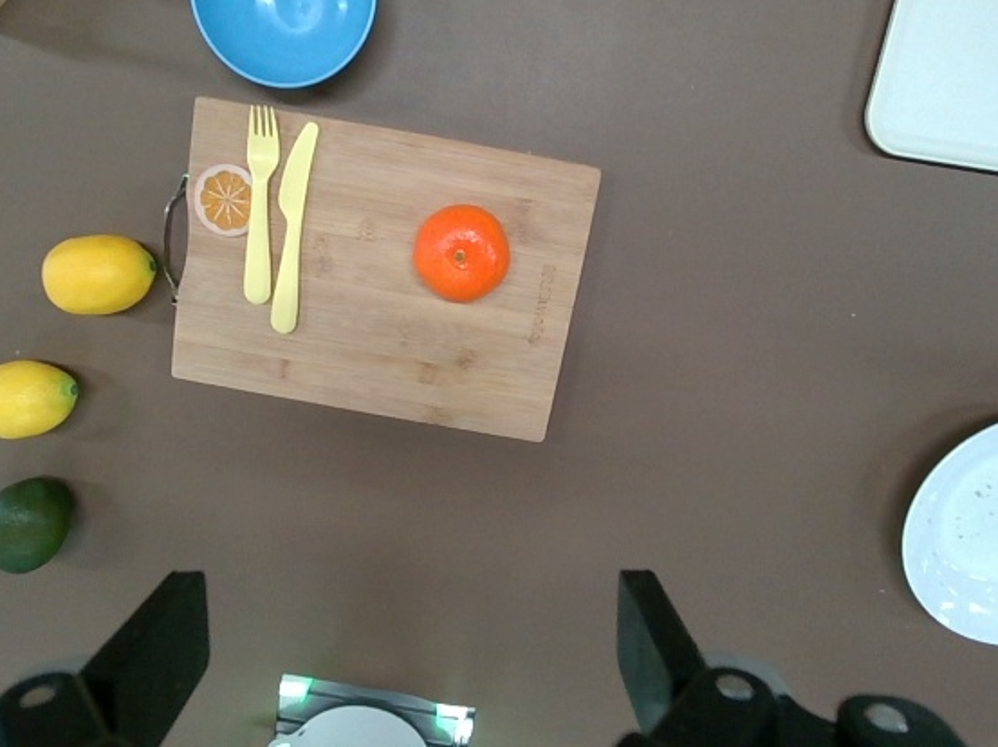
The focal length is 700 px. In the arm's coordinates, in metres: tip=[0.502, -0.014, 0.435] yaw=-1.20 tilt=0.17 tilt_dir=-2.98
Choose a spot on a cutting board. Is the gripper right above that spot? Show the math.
Cutting board: at (378, 345)
Where the gripper would land: (462, 279)
Gap right in the image ≈ -0.074 m
Gap up in the image ≈ -0.066 m
Image right, in the arm's axes = (cos(yaw), sin(yaw)) = (cos(-1.20), sin(-1.20)) = (0.362, -0.932)
Image up, in the arm's axes = (-sin(yaw), cos(yaw)) = (0.932, 0.362)
Move = gap right × image right + gap up × image up = -0.074 × (0.362, -0.932) + (-0.066) × (0.932, 0.362) = (-0.088, 0.045) m
Target = tip + move = (0.502, -0.014) + (-0.088, 0.045) = (0.414, 0.031) m
Distance to move = √((-0.088)² + 0.045²) = 0.099 m
Lined up (within 0.02 m)? 0.099 ≥ 0.02, so no
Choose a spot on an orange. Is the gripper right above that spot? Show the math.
Orange: at (462, 246)
Where the gripper would land: (462, 279)
Gap right in the image ≈ 0.001 m
Gap up in the image ≈ 0.024 m
Image right, in the arm's axes = (cos(yaw), sin(yaw)) = (cos(-1.20), sin(-1.20)) = (0.362, -0.932)
Image up, in the arm's axes = (-sin(yaw), cos(yaw)) = (0.932, 0.362)
Move = gap right × image right + gap up × image up = 0.001 × (0.362, -0.932) + 0.024 × (0.932, 0.362) = (0.023, 0.008) m
Target = tip + move = (0.502, -0.014) + (0.023, 0.008) = (0.525, -0.006) m
Distance to move = √(0.023² + 0.008²) = 0.024 m
Lined up (within 0.02 m)? 0.024 ≥ 0.02, so no
